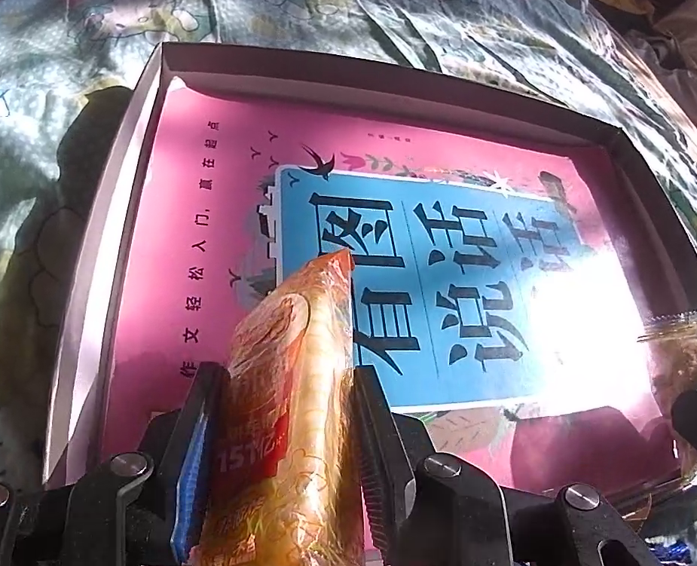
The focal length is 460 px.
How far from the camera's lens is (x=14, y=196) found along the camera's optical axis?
156mm

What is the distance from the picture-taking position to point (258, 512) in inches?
3.19

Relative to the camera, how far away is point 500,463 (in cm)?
15.8

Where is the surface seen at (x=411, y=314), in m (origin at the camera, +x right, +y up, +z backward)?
(0.025, -0.013, -0.183)

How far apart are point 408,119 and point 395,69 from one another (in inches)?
1.21

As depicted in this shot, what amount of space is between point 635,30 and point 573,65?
129.3cm

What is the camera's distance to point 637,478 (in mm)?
166

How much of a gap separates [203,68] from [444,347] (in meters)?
0.177

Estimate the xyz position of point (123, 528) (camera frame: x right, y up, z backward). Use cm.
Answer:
(-3.4, -4.0, -6.0)

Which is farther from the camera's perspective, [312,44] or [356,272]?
[312,44]

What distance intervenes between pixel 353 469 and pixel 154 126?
173mm

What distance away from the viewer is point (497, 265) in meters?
0.209

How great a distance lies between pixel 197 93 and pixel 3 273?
13.1 centimetres

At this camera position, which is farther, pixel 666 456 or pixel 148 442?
pixel 666 456

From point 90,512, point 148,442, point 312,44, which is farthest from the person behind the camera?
point 312,44

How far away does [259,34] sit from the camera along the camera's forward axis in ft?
0.905

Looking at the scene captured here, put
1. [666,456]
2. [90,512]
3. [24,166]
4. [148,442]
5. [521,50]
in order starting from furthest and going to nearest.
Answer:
1. [521,50]
2. [666,456]
3. [24,166]
4. [148,442]
5. [90,512]

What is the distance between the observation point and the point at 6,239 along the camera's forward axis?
0.147 m

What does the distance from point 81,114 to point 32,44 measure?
0.359ft

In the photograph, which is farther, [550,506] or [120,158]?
[120,158]

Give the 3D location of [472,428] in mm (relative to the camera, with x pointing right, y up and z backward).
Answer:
(46, -54, -163)

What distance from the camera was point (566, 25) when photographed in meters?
0.491

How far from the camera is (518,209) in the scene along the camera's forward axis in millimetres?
236
